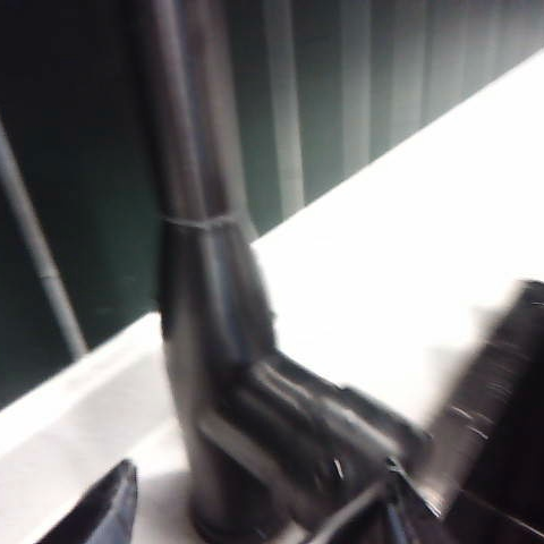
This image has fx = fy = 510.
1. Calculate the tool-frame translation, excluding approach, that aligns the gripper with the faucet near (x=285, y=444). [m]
It's 0.002 meters right and 0.044 meters down.
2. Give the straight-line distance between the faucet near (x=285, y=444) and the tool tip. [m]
It's 0.065 meters.
